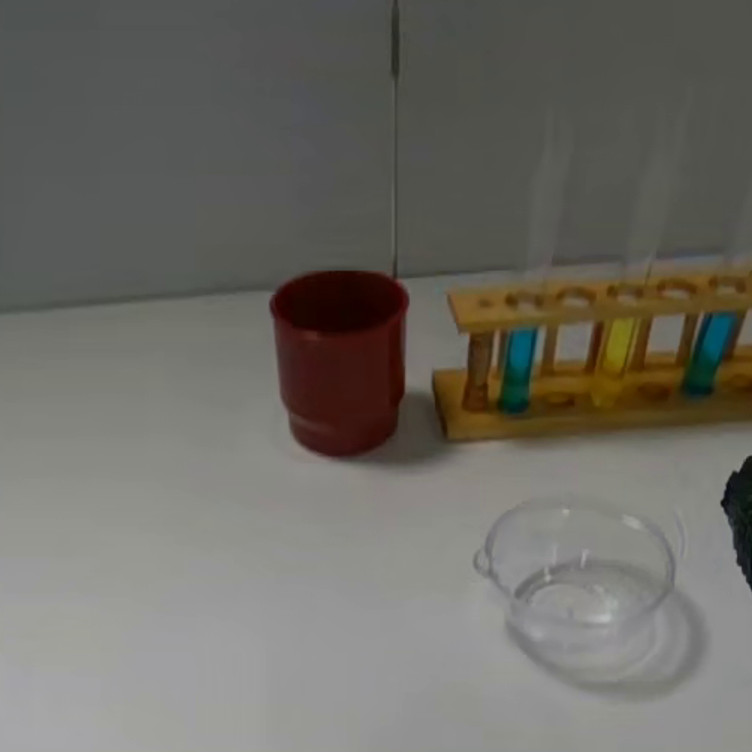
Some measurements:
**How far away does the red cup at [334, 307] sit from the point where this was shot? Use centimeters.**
The z-distance from the camera to the red cup at [334, 307] is 60.3cm.

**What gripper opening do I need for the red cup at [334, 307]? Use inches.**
In reality, the red cup at [334, 307] is 2.8in wide.

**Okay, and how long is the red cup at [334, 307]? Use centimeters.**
The object referred to as the red cup at [334, 307] is roughly 11.4cm long.

